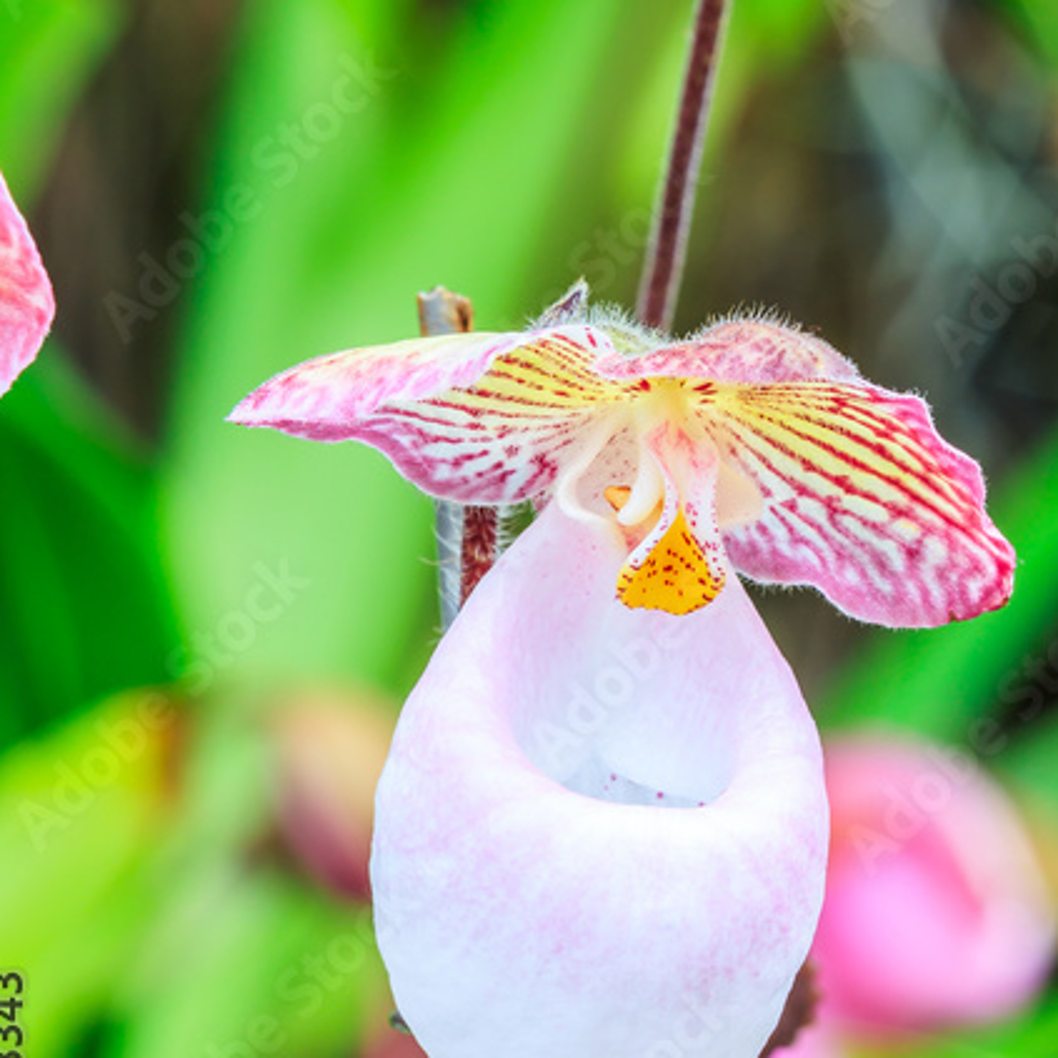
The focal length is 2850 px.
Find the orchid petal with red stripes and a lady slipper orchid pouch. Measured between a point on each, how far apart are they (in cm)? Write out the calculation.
Orchid petal with red stripes: at (458, 406), depth: about 19.5 cm
Lady slipper orchid pouch: at (631, 691), depth: about 20.0 cm
Offset in the image plane: about 2.3 cm
Depth offset = 20.0 - 19.5 = 0.5 cm
Total distance = sqrt(offset in the image plane^2 + depth offset^2) = sqrt(2.3^2 + 0.5^2) = 2.4 cm
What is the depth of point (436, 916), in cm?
17.0
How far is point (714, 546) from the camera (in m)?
0.198
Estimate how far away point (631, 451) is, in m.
0.205
